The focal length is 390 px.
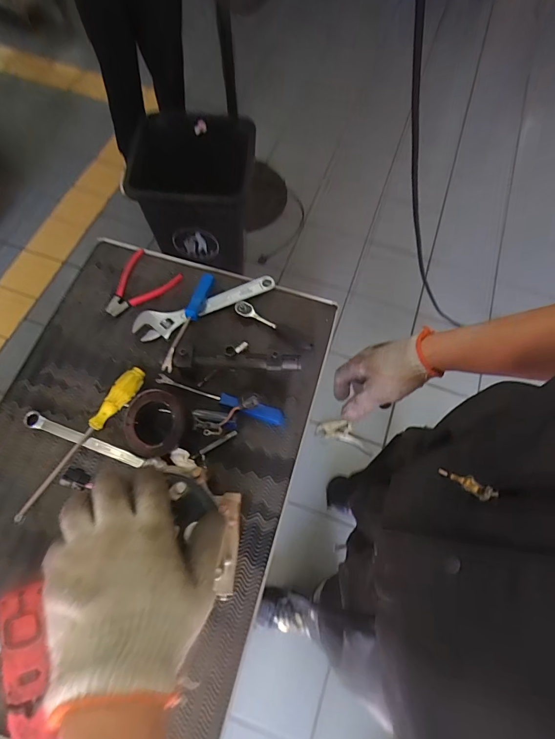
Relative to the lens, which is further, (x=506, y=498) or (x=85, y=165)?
(x=85, y=165)

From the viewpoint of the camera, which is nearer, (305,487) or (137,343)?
(137,343)

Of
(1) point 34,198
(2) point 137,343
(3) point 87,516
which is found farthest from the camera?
(1) point 34,198

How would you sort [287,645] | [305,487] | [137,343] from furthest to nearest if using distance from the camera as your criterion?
1. [305,487]
2. [287,645]
3. [137,343]

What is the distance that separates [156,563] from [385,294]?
162.8cm

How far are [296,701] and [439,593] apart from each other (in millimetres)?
1193

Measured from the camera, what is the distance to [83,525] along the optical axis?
0.281 metres

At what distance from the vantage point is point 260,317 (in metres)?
0.643

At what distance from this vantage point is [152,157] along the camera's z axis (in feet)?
4.606

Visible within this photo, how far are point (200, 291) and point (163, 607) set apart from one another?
48.0 centimetres

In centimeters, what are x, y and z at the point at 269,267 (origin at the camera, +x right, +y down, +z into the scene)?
(-3.3, -44.4, 168.3)

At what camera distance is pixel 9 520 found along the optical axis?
509mm

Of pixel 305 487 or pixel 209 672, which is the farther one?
pixel 305 487

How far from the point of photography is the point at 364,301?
1691mm

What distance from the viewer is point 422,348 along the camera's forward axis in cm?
47.3

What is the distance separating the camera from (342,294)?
1777 millimetres

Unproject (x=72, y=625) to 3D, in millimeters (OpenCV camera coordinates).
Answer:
(-133, 166, 250)

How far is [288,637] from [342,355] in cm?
100.7

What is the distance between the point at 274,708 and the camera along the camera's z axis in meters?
1.103

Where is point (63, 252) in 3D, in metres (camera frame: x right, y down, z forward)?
(-0.894, -0.490, 1.612)

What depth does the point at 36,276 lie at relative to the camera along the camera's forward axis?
5.164 ft

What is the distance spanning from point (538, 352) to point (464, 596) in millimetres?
306

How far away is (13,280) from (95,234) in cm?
38.8
